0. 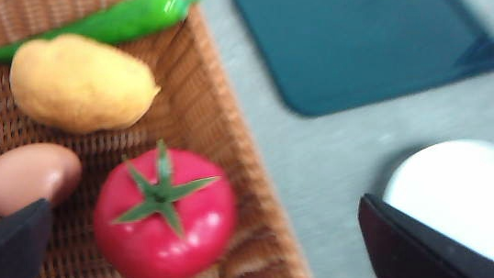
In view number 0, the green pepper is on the left.
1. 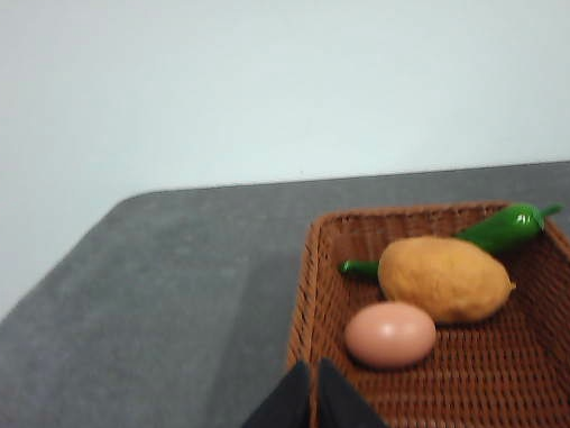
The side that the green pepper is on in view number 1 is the right.
